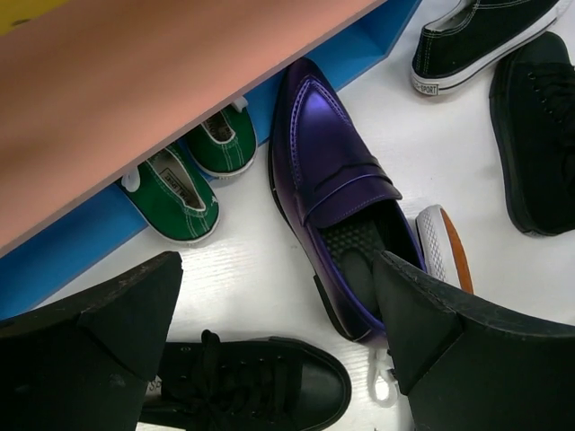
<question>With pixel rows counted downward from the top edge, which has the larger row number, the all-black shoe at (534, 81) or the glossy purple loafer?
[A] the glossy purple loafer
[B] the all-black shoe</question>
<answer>A</answer>
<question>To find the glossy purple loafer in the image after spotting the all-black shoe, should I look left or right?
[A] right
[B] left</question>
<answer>B</answer>
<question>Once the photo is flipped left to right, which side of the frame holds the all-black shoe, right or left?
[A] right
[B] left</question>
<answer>B</answer>
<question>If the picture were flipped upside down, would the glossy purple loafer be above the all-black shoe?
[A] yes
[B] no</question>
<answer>A</answer>
